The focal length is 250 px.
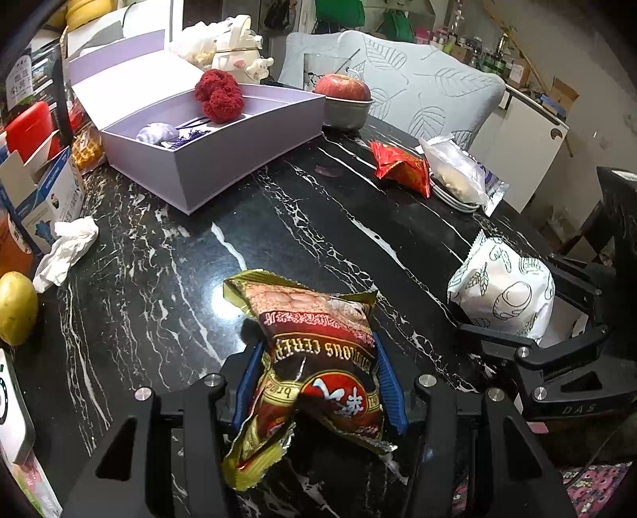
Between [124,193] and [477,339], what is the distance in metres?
0.334

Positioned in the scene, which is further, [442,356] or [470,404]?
[442,356]

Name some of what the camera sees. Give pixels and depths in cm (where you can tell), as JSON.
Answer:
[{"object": "black marble table", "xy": [167, 279], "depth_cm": 14.1}, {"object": "open lilac box", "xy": [222, 147], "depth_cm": 17.3}, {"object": "crumpled tissue", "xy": [63, 251]}]

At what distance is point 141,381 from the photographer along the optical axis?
3.90 inches

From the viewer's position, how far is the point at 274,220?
0.602 feet

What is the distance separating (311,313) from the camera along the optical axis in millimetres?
90

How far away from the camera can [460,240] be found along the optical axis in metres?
0.198

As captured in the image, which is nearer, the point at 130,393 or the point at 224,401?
the point at 224,401

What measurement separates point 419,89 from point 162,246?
1.875 ft

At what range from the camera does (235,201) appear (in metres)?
0.194

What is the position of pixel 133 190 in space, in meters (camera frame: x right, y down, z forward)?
(-0.196, -0.084, 0.196)

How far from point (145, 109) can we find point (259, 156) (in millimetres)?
223

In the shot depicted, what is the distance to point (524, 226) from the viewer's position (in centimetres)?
24.5

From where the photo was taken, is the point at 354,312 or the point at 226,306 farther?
the point at 226,306

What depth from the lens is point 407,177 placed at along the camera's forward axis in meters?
0.224

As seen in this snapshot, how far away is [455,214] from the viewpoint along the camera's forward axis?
22.4 cm

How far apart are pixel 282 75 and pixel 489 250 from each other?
1.095 metres

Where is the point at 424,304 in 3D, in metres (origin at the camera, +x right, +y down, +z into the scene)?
(0.073, 0.024, 0.152)
